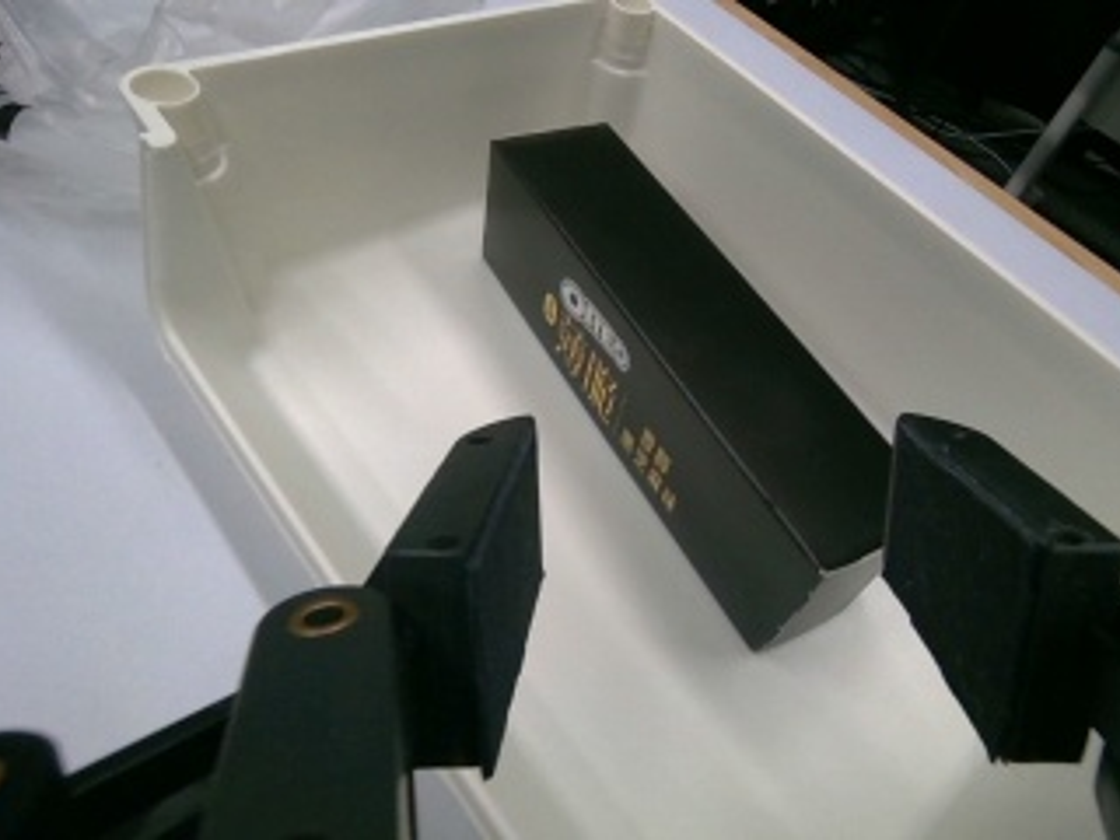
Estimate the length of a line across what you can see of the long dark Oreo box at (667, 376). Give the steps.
Real span ≈ 6.8 cm
Endpoints: (598, 426), (764, 309)
Span in the image = √((764 − 598)² + (426 − 309)²) = 203 px
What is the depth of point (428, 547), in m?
0.07
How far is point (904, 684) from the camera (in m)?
0.24
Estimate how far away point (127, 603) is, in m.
0.20
